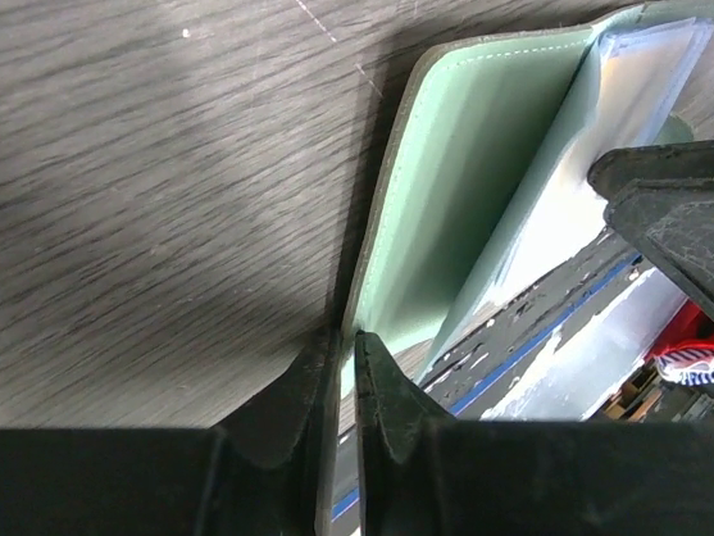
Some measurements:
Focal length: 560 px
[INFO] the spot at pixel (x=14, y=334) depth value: 8.3 cm
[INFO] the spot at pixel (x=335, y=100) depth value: 10.0 cm
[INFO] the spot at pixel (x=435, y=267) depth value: 16.3 cm
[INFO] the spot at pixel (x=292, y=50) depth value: 8.7 cm
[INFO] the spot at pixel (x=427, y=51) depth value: 10.7 cm
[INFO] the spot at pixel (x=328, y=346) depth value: 12.5 cm
